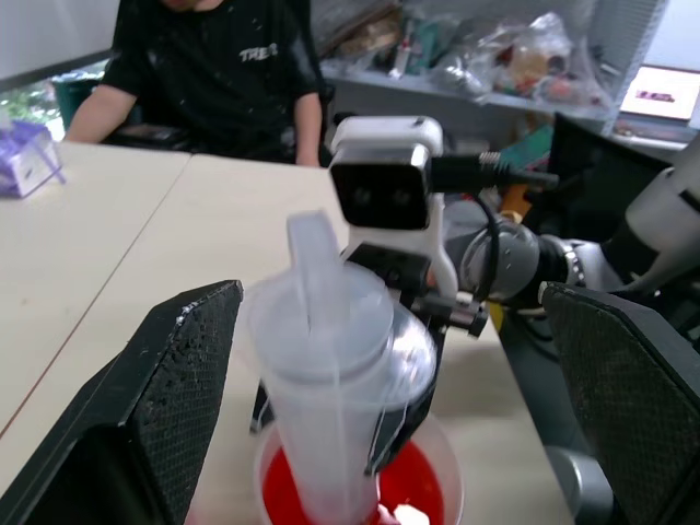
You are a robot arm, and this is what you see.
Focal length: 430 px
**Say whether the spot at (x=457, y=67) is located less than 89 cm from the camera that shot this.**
no

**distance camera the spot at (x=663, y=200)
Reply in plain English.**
That's 30.8 cm.

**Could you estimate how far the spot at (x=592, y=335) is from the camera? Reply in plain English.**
Maybe 8.1 cm.

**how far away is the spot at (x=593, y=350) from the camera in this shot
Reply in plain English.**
Its depth is about 8.0 cm.

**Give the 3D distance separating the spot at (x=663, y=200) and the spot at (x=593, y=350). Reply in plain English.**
Looks like 29.8 cm.

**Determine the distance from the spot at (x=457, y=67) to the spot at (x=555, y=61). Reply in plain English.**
Just about 31.0 cm.

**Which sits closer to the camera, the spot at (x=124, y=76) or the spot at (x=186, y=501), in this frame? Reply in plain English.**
Closer: the spot at (x=186, y=501)

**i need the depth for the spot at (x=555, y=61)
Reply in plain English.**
Maybe 136.3 cm.

